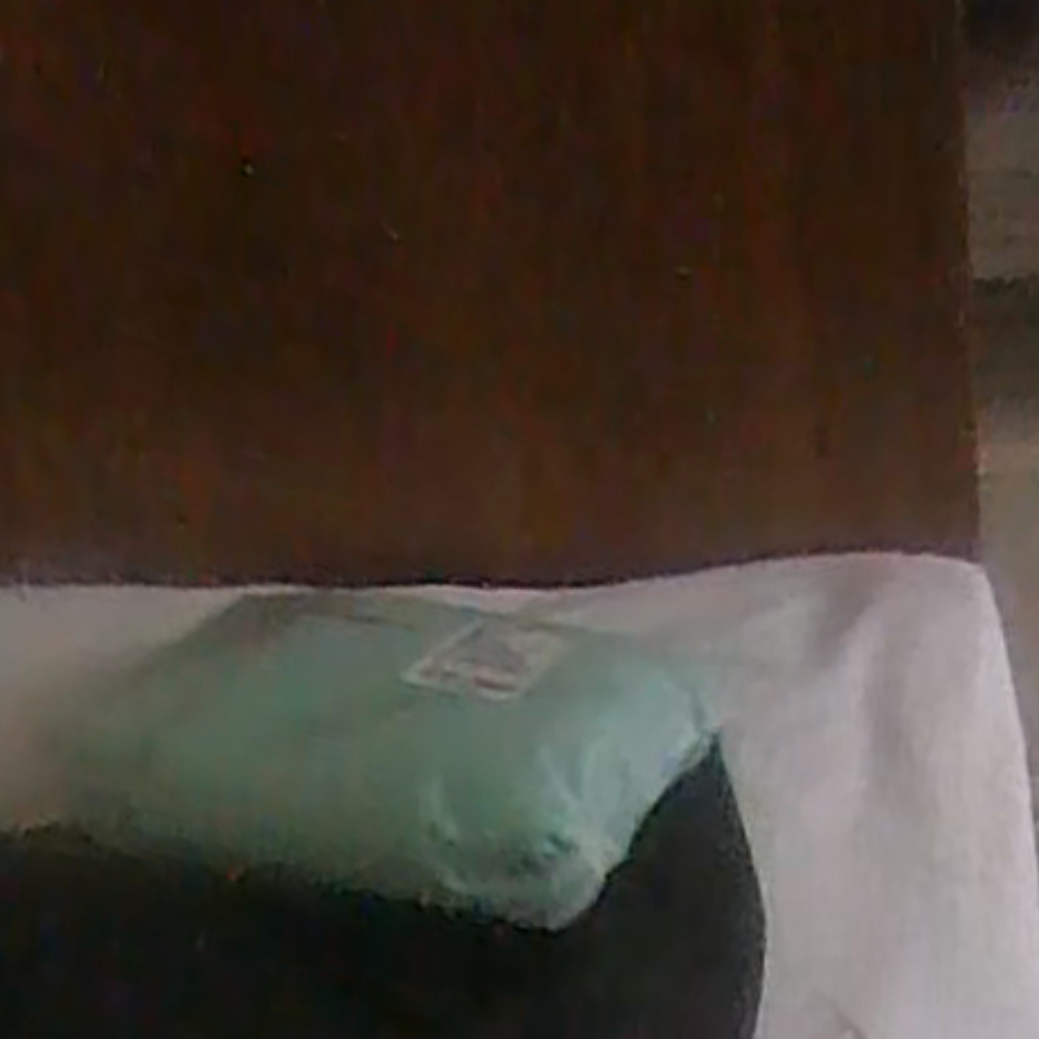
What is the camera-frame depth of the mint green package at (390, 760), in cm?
59.1
